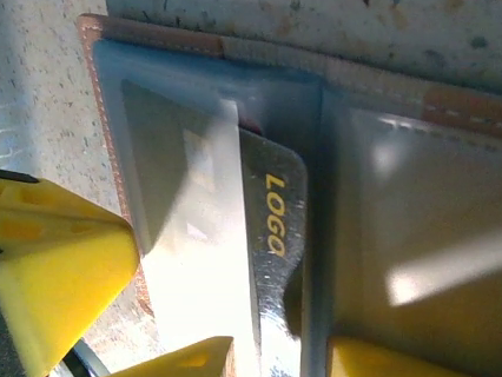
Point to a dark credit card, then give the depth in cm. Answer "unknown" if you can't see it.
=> (276, 218), 8 centimetres
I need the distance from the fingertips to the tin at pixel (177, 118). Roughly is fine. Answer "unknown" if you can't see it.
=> unknown
